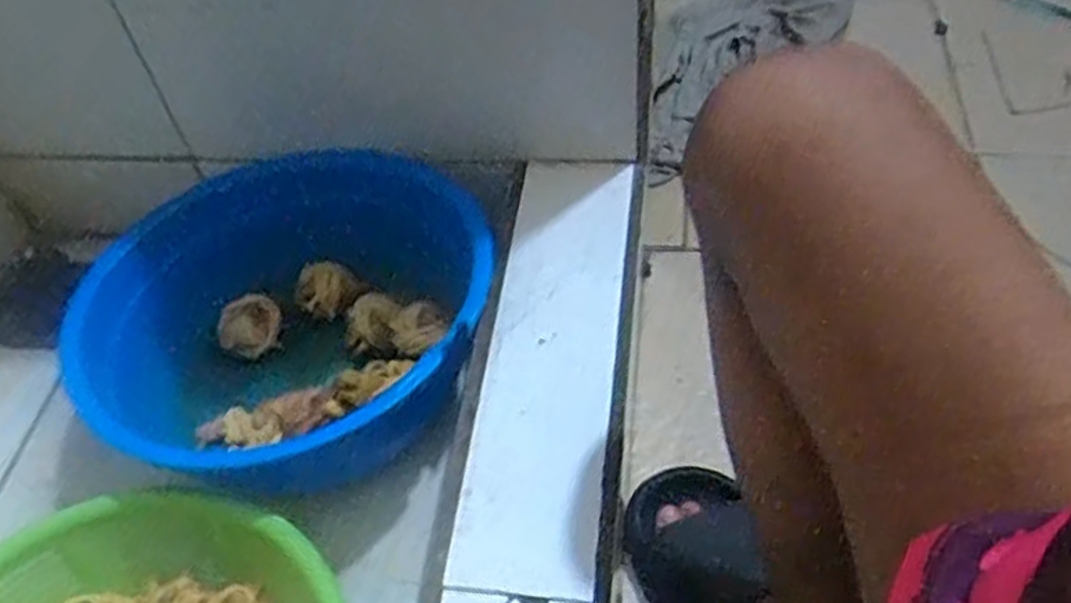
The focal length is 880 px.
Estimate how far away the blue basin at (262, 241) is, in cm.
72.5
